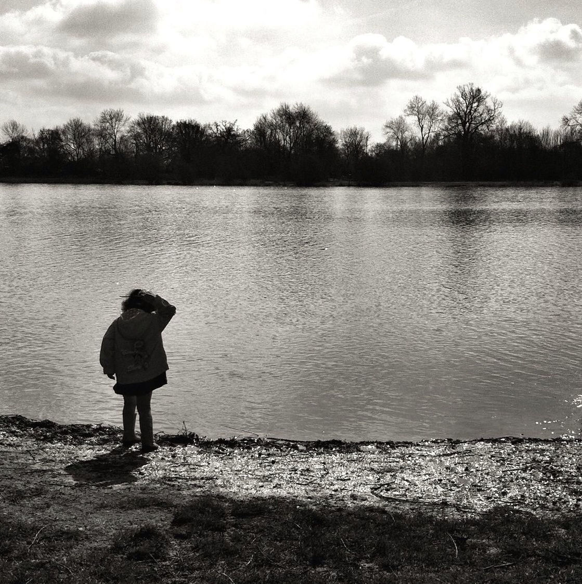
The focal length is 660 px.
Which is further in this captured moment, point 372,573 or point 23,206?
point 23,206

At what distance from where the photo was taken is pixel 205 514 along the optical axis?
4473 mm

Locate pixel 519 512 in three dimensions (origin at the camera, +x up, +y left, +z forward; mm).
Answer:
(-1573, -1634, 4707)

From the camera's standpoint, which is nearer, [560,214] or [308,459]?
[308,459]

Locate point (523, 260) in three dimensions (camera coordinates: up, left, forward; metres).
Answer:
(0.99, -7.22, 20.47)

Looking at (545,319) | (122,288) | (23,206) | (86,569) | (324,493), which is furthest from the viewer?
(23,206)

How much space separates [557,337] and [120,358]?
7.64 m

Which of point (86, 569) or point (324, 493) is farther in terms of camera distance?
point (324, 493)

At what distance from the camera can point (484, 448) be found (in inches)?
250

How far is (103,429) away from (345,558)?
12.5 ft

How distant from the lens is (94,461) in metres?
5.80

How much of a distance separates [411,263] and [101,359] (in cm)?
1472

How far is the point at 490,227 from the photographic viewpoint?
31.2m

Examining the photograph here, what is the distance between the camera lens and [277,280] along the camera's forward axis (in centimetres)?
1686

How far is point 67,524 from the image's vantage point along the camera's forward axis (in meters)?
4.30

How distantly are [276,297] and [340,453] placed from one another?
27.9 ft

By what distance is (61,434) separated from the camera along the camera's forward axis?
21.7ft

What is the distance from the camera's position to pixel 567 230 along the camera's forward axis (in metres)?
29.2

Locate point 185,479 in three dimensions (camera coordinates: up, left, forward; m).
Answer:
(-1.54, 0.86, 5.42)

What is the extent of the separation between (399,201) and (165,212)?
20.1 metres

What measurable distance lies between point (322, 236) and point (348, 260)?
23.1 ft

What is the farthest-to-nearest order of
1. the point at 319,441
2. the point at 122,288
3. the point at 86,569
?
1. the point at 122,288
2. the point at 319,441
3. the point at 86,569

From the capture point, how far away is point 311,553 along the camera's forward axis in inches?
154
